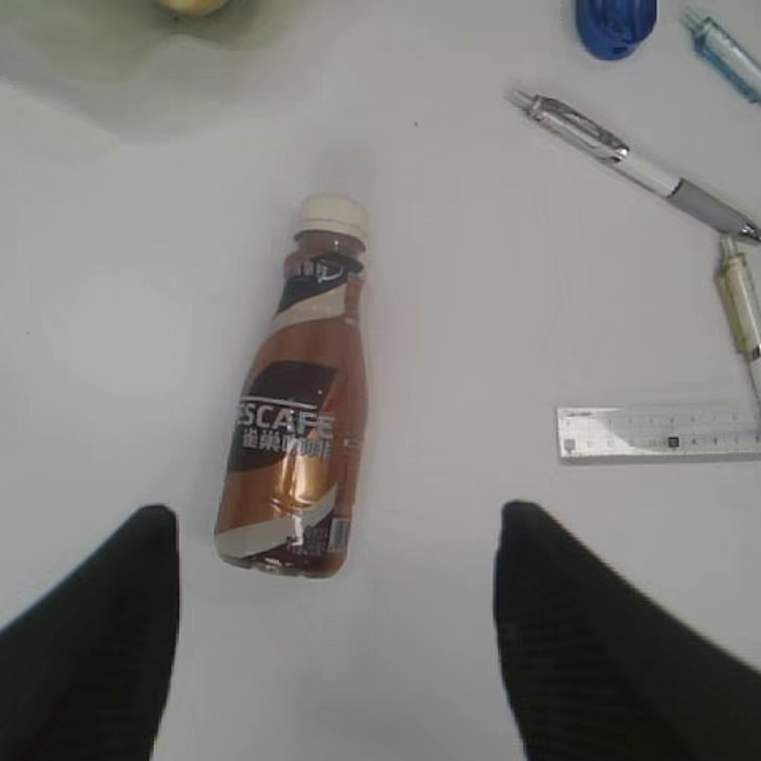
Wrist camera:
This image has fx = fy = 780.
Query: Quick check: width of the coffee bottle? No need to be exact.
Result: It's about 5 centimeters across.
Query: How long is the coffee bottle, as best you can tell? No need to be exact.
Result: Estimated 16 centimeters.
Query: If I'm looking through this camera, how far away is the ruler? No need to be exact.
Result: Depth: 38 centimeters.
